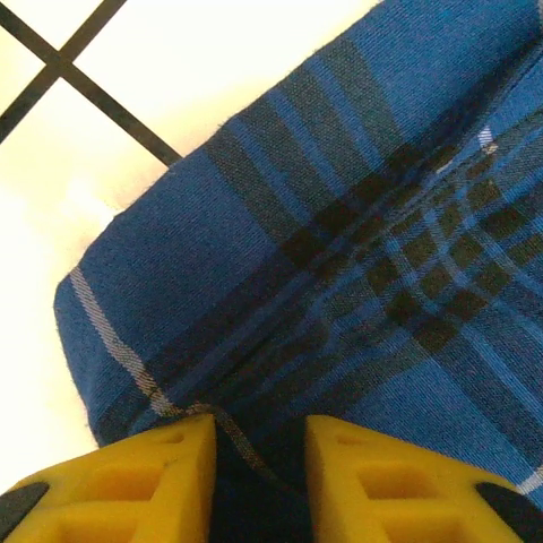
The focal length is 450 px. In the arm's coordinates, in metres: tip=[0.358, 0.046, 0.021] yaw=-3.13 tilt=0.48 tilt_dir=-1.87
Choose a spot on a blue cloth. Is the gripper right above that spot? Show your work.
Blue cloth: pixel (382, 251)
Spot straight below the gripper: (257, 437)
Offset right in the picture ≈ 0.026 m
Offset up in the picture ≈ 0.039 m
Picture right, in the arm's axes = (cos(yaw), sin(yaw)) = (cos(-3.13), sin(-3.13)) = (-1.000, -0.012)
Picture up, in the arm's axes = (-sin(yaw), cos(yaw)) = (0.012, -1.000)
Move = offset right × picture right + offset up × picture up = 0.026 × (-1.000, -0.012) + 0.039 × (0.012, -1.000) = (-0.026, -0.039) m
New position = tip + move = (0.358, 0.046) + (-0.026, -0.039) = (0.332, 0.007) m
Distance to move = √((-0.026)² + (-0.039)²) = 0.047 m
Lined up (within 0.02 m)? 0.047 ≥ 0.02, so no
